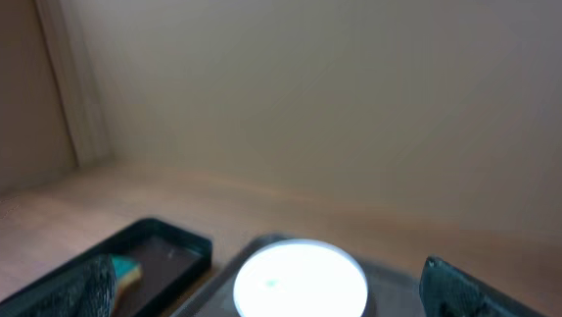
**Question:** the camera and the surface at (320,160) less than 51 inches apart? True or false?
**Answer:** True.

**Question:** How far off is the surface at (350,115) from whoever took this picture? A rough figure will do.
**Answer:** Around 25 inches.

**Question:** Depth estimate for the surface at (210,311), please. A rough figure will do.
**Answer:** Around 17 inches.

**Question:** More than 40 inches between the camera and the surface at (148,262)? True or false?
**Answer:** False.

**Question:** Which has more distance from the camera: the surface at (259,297) or the surface at (128,71)?
**Answer:** The surface at (128,71).

